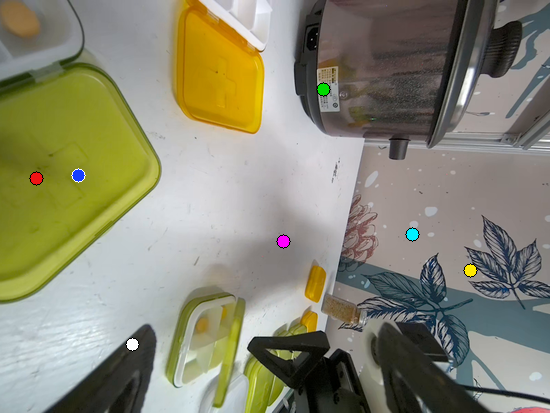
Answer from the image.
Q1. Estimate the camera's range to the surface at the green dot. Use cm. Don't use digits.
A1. twenty-eight centimetres

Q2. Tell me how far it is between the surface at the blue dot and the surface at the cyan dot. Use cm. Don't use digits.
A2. eighty-four centimetres

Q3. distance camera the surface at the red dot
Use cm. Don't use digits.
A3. ten centimetres

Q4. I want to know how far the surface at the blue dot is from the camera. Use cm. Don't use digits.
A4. twelve centimetres

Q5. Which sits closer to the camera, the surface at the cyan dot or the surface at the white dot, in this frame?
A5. the surface at the white dot

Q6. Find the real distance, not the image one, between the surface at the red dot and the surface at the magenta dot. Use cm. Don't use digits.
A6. thirty centimetres

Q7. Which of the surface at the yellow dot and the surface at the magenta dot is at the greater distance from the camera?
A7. the surface at the yellow dot

